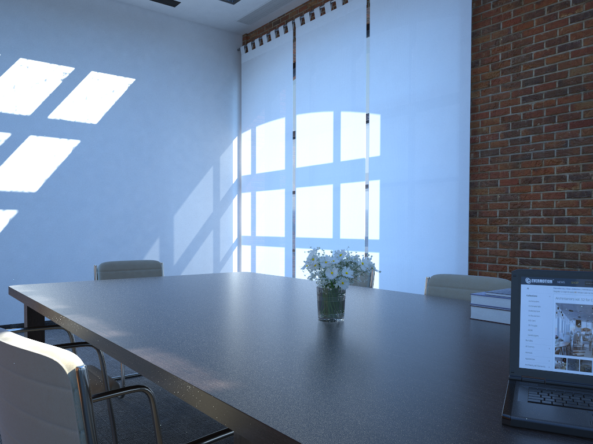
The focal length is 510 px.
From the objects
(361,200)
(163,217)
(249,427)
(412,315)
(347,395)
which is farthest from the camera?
(163,217)

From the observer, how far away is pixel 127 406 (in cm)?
339

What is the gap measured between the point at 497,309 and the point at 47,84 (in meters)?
5.73

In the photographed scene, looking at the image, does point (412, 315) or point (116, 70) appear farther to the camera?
point (116, 70)

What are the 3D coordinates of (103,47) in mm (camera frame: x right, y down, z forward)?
(-2363, -2401, 6297)

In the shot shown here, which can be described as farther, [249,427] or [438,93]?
[438,93]

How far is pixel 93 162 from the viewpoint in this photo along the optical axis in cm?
626

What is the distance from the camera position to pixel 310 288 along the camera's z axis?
322 cm

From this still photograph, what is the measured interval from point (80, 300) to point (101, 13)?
16.2ft

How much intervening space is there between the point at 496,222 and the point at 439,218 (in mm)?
527

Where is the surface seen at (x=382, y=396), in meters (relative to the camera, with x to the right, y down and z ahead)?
(0.19, 0.35, 1.16)

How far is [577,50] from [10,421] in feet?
13.9

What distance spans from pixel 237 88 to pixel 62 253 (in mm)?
3361

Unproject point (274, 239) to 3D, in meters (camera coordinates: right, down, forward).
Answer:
(-0.29, -0.05, 6.81)

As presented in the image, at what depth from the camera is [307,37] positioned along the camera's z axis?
6.20 m

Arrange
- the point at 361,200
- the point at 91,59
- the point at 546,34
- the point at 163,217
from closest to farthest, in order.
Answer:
the point at 546,34 < the point at 361,200 < the point at 91,59 < the point at 163,217

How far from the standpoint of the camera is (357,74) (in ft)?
18.2

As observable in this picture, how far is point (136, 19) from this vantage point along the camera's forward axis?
6.54 m

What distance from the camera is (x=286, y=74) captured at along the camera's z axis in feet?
21.5

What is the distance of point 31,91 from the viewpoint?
5820 mm

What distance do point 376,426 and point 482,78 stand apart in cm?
417

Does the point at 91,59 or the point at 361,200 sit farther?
the point at 91,59

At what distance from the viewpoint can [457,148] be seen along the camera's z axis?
4.58 meters
